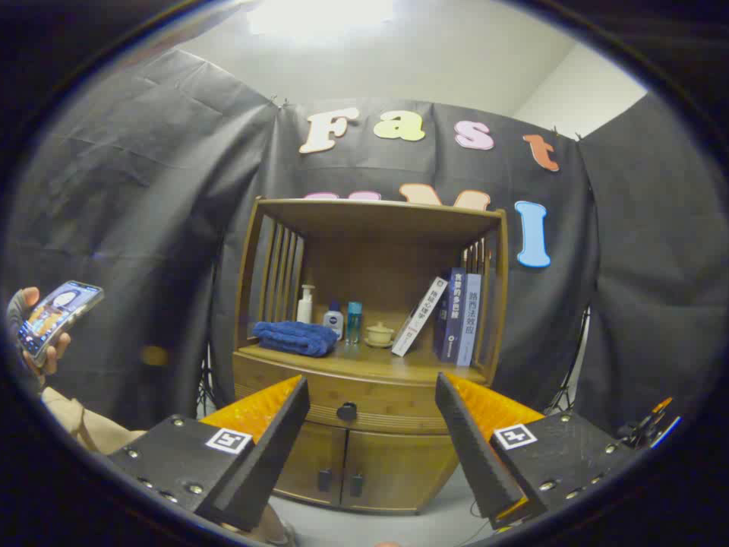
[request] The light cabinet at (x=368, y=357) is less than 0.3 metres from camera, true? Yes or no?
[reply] No
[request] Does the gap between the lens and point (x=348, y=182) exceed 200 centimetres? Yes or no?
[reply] No
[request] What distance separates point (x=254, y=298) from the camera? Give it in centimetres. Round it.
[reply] 88 centimetres
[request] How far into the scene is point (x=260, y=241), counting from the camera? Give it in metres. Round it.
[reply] 0.91 metres
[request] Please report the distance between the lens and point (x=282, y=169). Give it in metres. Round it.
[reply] 1.04 metres
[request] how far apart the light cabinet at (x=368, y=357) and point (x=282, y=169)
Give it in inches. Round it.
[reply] 40 inches
